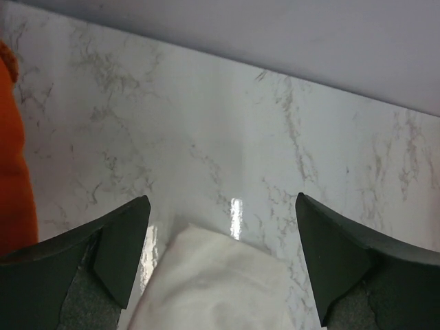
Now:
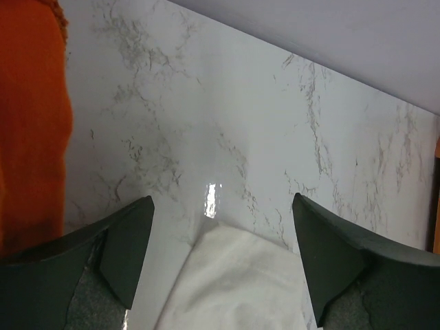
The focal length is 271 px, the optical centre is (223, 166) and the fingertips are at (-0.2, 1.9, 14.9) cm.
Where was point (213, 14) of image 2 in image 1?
[182, 42]
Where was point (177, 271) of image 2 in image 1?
[152, 268]
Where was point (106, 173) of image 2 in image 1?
[84, 180]
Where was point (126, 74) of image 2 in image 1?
[101, 97]
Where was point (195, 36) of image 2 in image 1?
[164, 62]
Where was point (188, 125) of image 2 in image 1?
[159, 138]
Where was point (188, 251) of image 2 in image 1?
[162, 251]
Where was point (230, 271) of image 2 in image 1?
[205, 270]
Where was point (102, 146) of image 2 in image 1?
[81, 157]
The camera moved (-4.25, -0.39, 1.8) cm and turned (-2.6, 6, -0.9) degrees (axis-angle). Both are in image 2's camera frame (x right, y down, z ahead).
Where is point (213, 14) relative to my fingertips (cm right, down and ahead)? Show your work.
Same point in image 1: (182, 42)
Lens distortion: small
With the camera's turn undone = (182, 42) rotated by (2.6, -6, 0.9) degrees = (153, 23)
Shift in x = 153 − 213 = -60 px
Pixels from centre = 153 − 223 = -70 px
Depth = (focal length × move right − pixels from centre × move ahead) / shift = (271 × (-4.25) − (-70) × 1.8) / (-60) = (-1151.75 − (-126)) / (-60) = -1025.75 / (-60) = 17.1 cm
Right of the camera ≈ -0.7 cm
Down from the camera ≈ -9.8 cm
From the fingertips = (right, down, depth) − fingertips = (-0.7, -9.8, 17.1) − (-0.2, 1.9, 14.9) = (-0.5, -11.7, 2.2) cm
Is that point where the fingertips would close? no
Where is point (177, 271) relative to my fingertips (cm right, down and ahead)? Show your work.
Same point in image 1: (152, 268)
Lens distortion: small
With the camera's turn undone = (152, 268) rotated by (2.6, -6, 0.9) degrees = (121, 256)
Shift in x = 121 − 177 = -56 px
Pixels from centre = 121 − 223 = -102 px
Depth = (focal length × move right − pixels from centre × move ahead) / shift = (271 × (-4.25) − (-102) × 1.8) / (-56) = (-1151.75 − (-183.6)) / (-56) = -968.15 / (-56) = 17.3 cm
Right of the camera = (x − centre x) × depth / focal length = (177 − 223) × 17.3 / 271 = -2.9 cm
Down from the camera = (y − centre y) × depth / focal length = (271 − 166) × 17.3 / 271 = 6.7 cm
From the fingertips = (right, down, depth) − fingertips = (-2.9, 6.7, 17.3) − (-0.2, 1.9, 14.9) = (-2.7, 4.8, 2.4) cm
Is that point where the fingertips would close? no
